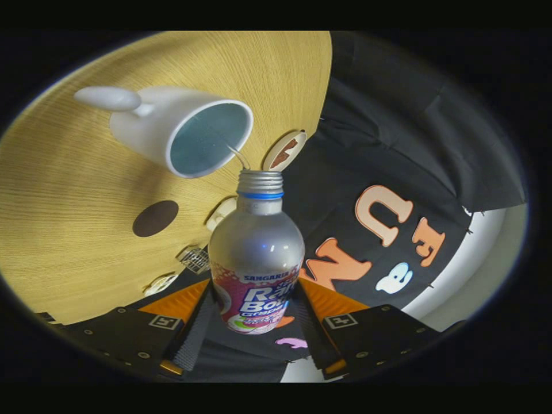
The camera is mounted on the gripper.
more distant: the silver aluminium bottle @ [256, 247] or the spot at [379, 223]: The spot at [379, 223]
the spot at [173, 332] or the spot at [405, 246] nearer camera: The spot at [173, 332]
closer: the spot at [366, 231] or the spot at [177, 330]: The spot at [177, 330]
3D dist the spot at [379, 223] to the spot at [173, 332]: 792 mm
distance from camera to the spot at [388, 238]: 682 mm
